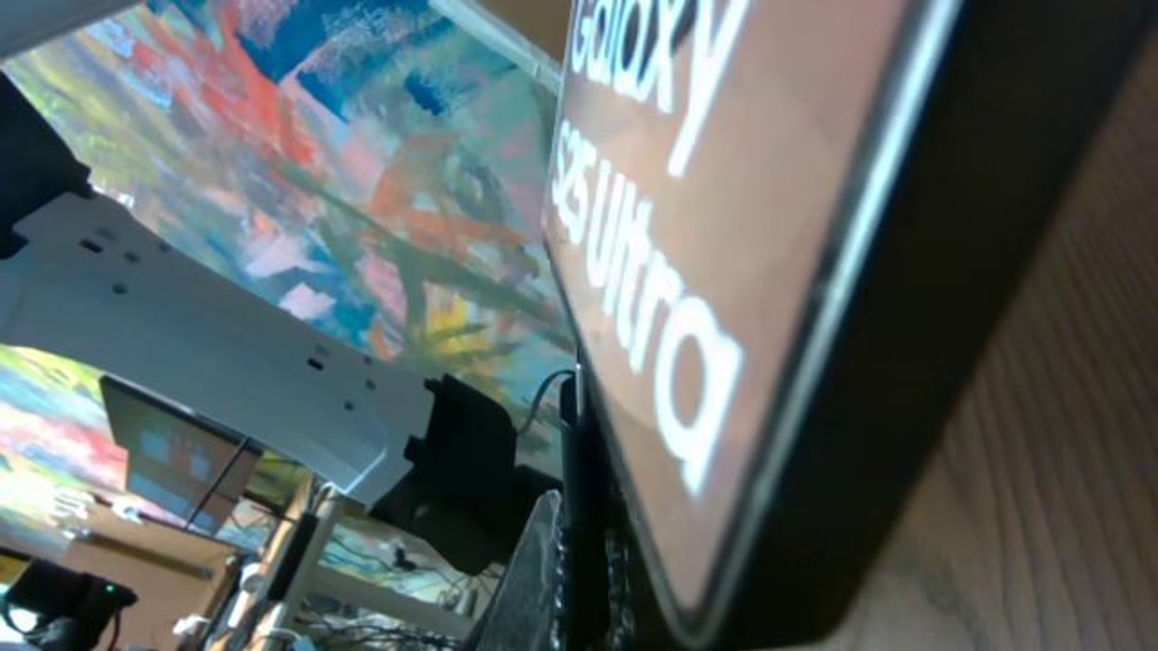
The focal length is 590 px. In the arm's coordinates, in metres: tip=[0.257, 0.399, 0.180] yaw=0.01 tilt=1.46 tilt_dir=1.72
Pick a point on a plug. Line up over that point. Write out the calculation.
Plug: pixel (583, 527)
Spot straight below the gripper: below the image
Offset right in the image ≈ 0.013 m
Offset up in the image ≈ -0.009 m (as if seen from straight overhead; perspective puts the point's pixel above the landing spot)
Image right, in the arm's axes = (cos(yaw), sin(yaw)) = (cos(0.01), sin(0.01)) = (1.000, 0.010)
Image up, in the arm's axes = (-sin(yaw), cos(yaw)) = (-0.010, 1.000)
Move = offset right × image right + offset up × image up = 0.013 × (1.000, 0.010) + (-0.009) × (-0.010, 1.000) = (0.013, -0.009) m
Goal = tip + move = (0.257, 0.399) + (0.013, -0.009) = (0.270, 0.390) m
Distance to move = √(0.013² + (-0.009)²) = 0.016 m
Lined up before the move (within 0.02 m)? 0.016 < 0.02, so yes
